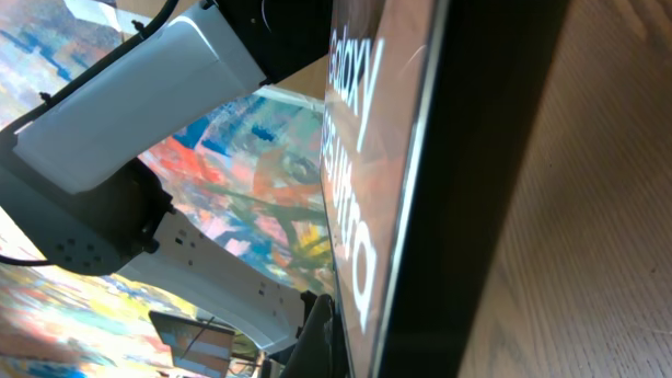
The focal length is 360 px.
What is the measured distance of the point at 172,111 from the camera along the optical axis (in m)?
0.232

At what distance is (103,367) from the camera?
8.961 feet

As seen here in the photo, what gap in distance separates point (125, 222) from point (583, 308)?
0.352 m

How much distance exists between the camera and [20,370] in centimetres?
280.7

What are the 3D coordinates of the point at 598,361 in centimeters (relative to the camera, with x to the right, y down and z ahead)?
(16.5, 10.8, 22.1)

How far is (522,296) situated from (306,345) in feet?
0.929

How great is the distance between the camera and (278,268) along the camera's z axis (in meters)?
1.436

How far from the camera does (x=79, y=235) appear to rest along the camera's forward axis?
26.8 centimetres

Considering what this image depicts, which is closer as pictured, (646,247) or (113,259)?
(646,247)

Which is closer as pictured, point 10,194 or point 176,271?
point 10,194

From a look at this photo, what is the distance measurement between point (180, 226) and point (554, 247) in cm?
32.5

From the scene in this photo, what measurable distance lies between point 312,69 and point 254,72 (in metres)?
0.607

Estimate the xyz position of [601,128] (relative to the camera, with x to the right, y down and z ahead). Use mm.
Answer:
(196, -44, 258)

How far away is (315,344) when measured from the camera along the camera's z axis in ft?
0.222

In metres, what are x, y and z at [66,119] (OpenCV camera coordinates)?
(-0.175, -0.045, 0.230)

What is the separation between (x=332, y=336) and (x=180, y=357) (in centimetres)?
226.1

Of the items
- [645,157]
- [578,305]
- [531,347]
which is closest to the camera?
[645,157]

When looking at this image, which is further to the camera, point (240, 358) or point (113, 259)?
point (240, 358)

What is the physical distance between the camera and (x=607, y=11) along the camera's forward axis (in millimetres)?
277

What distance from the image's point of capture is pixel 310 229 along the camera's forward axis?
4.052 feet

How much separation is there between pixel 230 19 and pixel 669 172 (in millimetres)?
270

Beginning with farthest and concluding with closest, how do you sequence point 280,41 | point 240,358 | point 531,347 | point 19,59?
point 240,358 → point 19,59 → point 531,347 → point 280,41

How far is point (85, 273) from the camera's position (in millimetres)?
287
